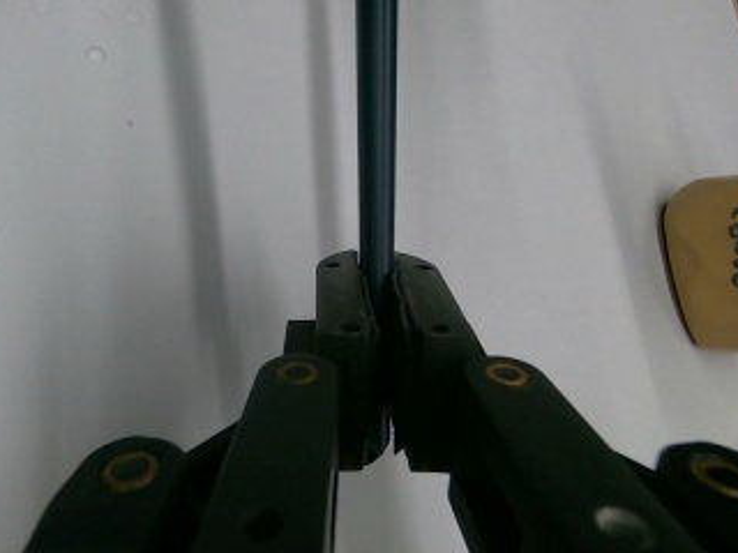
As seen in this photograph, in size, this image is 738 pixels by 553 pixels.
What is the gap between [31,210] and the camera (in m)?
0.097

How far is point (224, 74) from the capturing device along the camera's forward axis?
12.9 cm

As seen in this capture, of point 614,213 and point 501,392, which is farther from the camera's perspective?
point 614,213

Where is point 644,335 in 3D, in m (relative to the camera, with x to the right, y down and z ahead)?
(0.112, 0.024, 0.214)

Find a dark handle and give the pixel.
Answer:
(377,127)

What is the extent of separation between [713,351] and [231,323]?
23.2 centimetres

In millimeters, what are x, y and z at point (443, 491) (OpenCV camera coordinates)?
(19, 57, 133)

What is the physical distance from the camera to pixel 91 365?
97mm

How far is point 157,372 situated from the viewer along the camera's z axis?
104 millimetres

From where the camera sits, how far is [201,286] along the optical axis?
113mm

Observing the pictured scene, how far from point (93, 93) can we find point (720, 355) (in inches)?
10.93

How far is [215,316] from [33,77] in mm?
65

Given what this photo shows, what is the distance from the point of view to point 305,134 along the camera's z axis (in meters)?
0.140

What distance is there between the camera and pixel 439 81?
178 millimetres

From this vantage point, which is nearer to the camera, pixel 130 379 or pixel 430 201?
pixel 130 379

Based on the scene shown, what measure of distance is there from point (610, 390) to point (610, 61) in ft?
0.543

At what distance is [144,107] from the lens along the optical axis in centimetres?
11.5

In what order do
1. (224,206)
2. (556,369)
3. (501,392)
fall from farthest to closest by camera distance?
(556,369)
(224,206)
(501,392)
